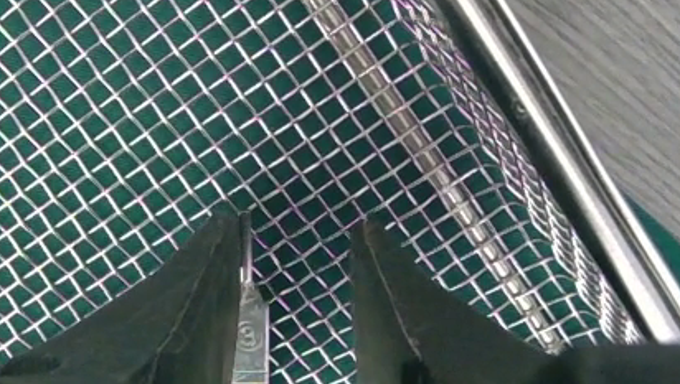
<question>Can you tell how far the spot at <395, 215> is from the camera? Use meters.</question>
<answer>Roughly 0.153 m</answer>
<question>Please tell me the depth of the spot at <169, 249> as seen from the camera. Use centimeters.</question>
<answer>Roughly 15.6 cm</answer>
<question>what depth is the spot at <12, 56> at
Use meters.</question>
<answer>Roughly 0.141 m</answer>
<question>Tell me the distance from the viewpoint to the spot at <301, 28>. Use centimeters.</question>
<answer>Roughly 14.0 cm</answer>
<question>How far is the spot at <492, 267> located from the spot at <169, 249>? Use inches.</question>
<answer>Roughly 2.8 in</answer>
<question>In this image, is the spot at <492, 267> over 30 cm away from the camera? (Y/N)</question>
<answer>N</answer>
